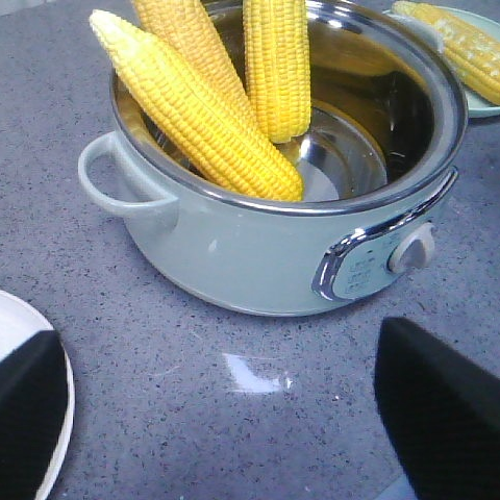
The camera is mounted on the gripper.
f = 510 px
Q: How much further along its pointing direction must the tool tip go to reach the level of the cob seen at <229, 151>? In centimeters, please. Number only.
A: 23.5
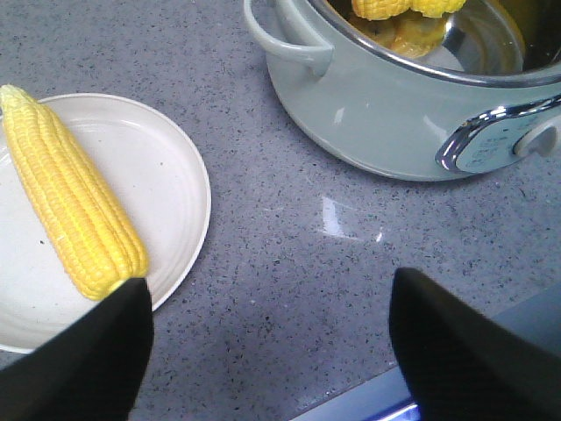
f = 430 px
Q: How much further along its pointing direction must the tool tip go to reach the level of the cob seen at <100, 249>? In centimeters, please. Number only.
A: 14.1
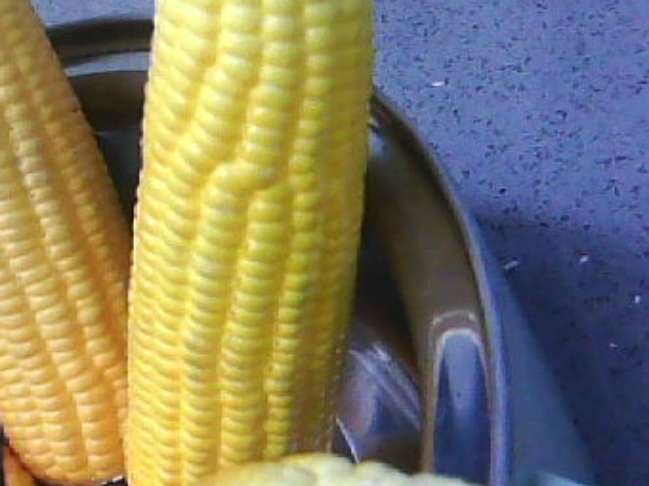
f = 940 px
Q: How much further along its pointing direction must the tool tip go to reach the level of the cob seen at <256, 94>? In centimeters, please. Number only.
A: 6.6
